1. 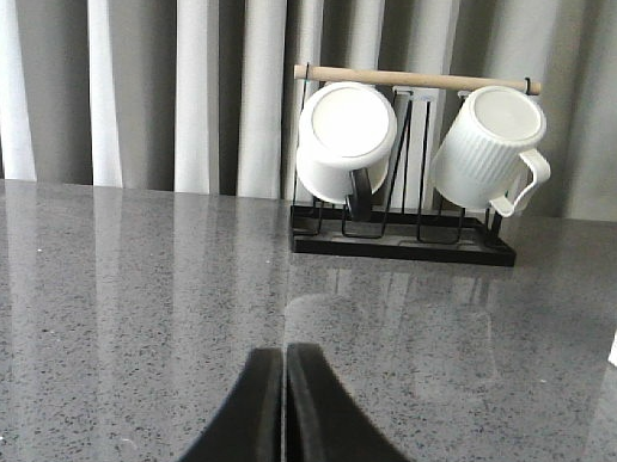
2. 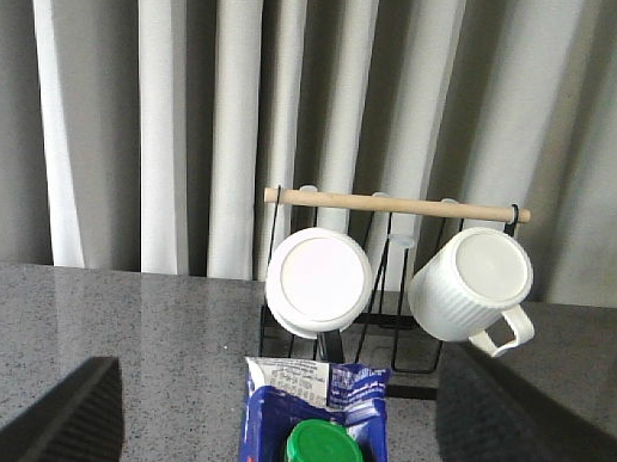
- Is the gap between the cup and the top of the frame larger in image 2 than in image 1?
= yes
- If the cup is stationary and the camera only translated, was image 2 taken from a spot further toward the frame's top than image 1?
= yes
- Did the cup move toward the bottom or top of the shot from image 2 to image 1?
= top
